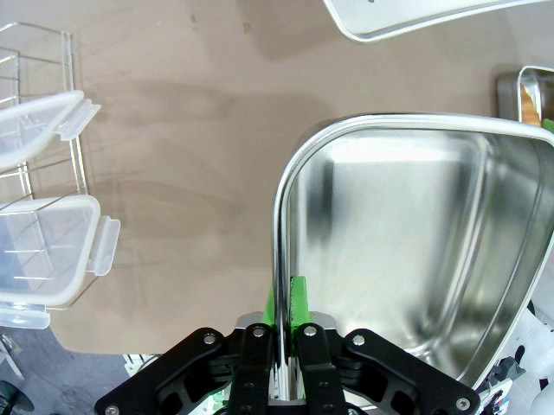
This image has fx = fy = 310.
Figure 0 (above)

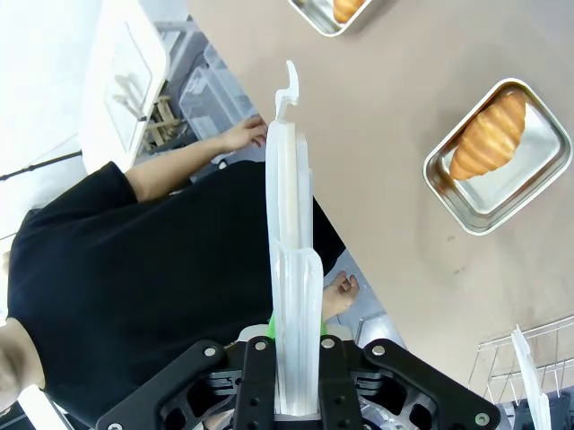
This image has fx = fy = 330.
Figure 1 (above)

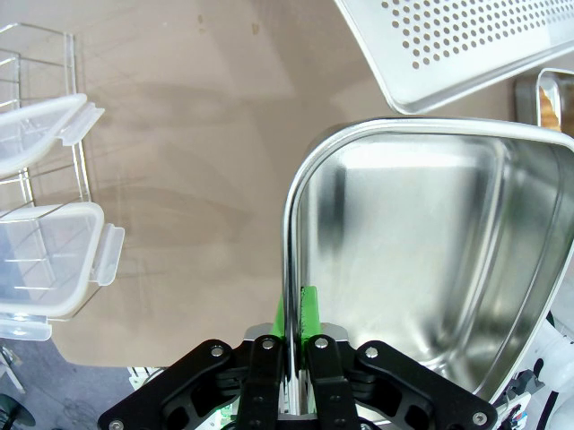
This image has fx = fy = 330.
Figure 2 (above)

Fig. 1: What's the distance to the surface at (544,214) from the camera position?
~0.341 m
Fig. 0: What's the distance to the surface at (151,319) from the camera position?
~0.393 m
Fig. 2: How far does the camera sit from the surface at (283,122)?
~0.329 m
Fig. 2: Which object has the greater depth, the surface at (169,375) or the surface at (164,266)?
The surface at (164,266)
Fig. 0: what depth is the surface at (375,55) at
~0.316 m
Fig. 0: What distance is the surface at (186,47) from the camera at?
~0.295 m
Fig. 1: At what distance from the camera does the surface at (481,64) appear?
~0.335 m
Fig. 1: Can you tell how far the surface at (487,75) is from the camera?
~0.335 m
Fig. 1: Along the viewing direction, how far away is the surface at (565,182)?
~0.308 m
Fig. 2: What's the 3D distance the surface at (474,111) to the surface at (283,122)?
~0.239 m
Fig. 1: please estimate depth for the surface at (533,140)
~0.322 m
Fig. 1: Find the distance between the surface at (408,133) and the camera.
~0.440 m
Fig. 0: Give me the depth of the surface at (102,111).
~0.305 m
